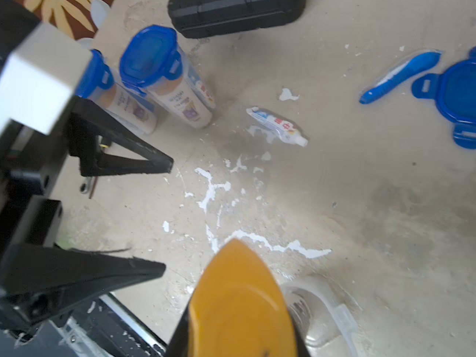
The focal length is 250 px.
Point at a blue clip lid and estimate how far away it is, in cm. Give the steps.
Pixel: (149, 57)
Edges: (120, 74), (177, 44)
Apparent size = √((177 − 120)² + (74 − 44)²) = 64 px
Real size ≈ 8.5 cm
Distance from the camera = focal length × real size / apparent size = 250 × 8.5 / 64 = 33.2 cm
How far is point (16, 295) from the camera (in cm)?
10.8
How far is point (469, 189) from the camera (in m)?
0.272
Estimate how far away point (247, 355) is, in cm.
6.5
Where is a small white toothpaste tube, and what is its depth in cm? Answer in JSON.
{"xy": [279, 126], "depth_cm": 36.4}
